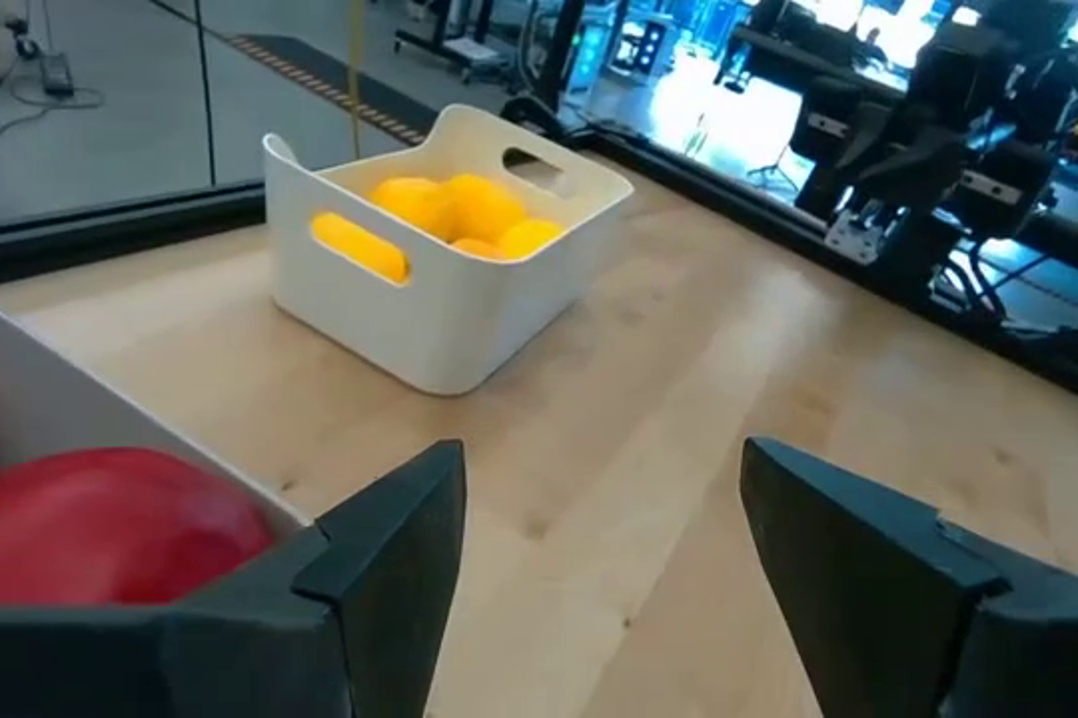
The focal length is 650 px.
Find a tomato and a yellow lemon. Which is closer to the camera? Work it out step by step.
Tomato: pixel (90, 527), depth ≈ 10.4 cm
Yellow lemon: pixel (414, 198), depth ≈ 37.3 cm
Compare the depths: 10.4 < 37.3
Closer to the camera: tomato
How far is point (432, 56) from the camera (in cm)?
432.6
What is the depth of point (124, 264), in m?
0.322
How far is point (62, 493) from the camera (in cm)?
10.8
